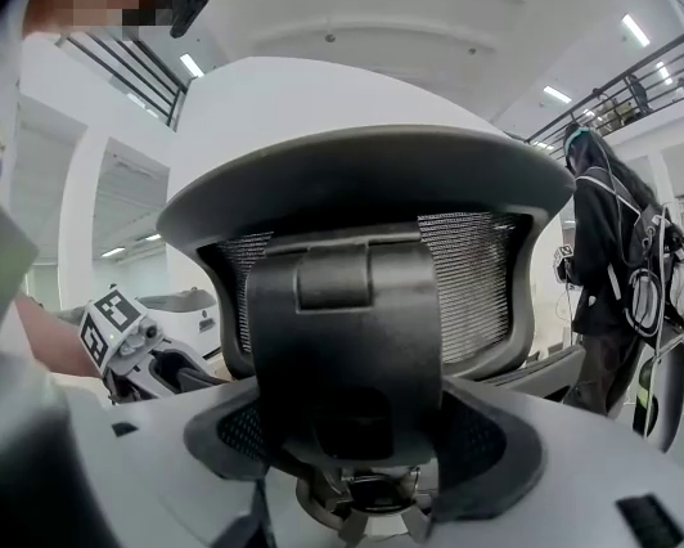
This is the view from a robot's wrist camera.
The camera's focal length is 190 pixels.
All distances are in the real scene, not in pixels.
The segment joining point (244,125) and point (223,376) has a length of 191 centimetres.
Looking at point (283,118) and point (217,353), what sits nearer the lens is point (217,353).
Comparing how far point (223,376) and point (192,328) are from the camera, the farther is point (192,328).
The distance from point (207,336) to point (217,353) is 14 centimetres.
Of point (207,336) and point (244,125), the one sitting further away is point (244,125).
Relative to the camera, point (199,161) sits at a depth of 143 centimetres.
